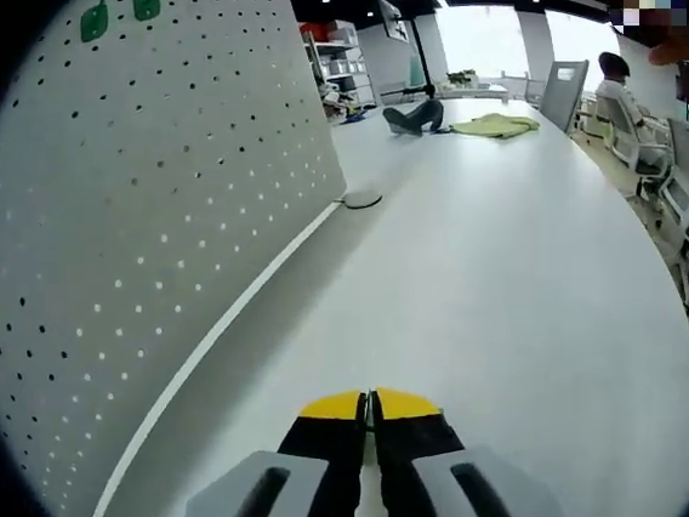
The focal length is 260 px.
In the depth comparison of the spot at <444, 352> and the spot at <461, 194>, the closer one is the spot at <444, 352>.
The camera is separated from the spot at <197, 221> by 18.7 centimetres.
From the camera's viewpoint, the closer of the spot at <317, 154> and the spot at <186, 147> is the spot at <186, 147>.
The spot at <267, 374> lies at roughly 16.5 centimetres from the camera.
The estimated depth of the spot at <391, 60> from the camera is 418.3 centimetres.
